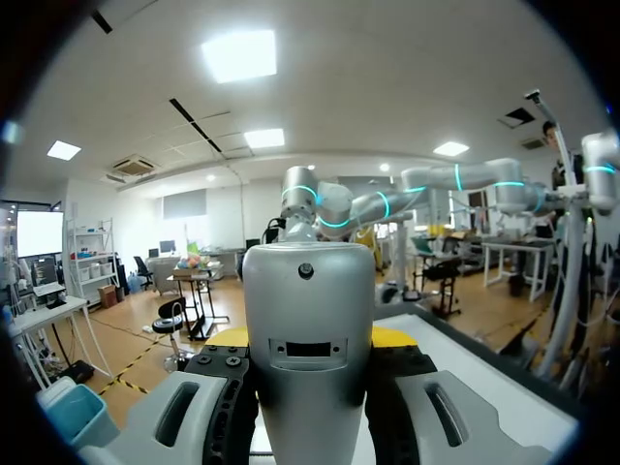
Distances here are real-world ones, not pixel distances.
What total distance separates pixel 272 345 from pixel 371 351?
0.04m

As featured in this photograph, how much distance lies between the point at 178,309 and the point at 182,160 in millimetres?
3093

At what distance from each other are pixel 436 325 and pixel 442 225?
447.9cm

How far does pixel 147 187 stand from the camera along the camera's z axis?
3.60 m

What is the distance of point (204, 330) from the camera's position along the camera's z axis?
2.00 meters

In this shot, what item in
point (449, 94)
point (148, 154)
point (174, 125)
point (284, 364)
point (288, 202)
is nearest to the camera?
point (284, 364)

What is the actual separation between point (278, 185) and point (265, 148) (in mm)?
1239

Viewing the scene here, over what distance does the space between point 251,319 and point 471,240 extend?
4452 mm

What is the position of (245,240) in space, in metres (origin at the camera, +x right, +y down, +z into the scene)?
(-1.588, 0.024, 4.528)

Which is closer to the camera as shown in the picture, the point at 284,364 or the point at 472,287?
the point at 284,364

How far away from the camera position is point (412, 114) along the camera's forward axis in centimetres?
228.1

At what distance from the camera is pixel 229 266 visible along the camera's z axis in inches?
183.46

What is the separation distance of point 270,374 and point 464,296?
3175 mm

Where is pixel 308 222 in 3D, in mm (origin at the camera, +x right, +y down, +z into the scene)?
(-16, -43, 504)

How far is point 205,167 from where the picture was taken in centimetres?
353.6

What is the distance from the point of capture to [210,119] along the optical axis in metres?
2.07

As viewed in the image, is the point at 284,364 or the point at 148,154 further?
the point at 148,154

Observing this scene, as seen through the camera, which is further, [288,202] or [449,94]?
[449,94]

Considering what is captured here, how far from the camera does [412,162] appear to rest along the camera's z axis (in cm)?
403.5

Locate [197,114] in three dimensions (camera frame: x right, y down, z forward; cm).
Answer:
(-144.0, -153.0, 186.2)

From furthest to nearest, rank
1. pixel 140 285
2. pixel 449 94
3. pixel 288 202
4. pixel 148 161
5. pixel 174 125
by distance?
pixel 140 285, pixel 148 161, pixel 174 125, pixel 449 94, pixel 288 202

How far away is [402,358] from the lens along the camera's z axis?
0.07 meters

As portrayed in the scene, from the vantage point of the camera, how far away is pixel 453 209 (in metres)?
4.18
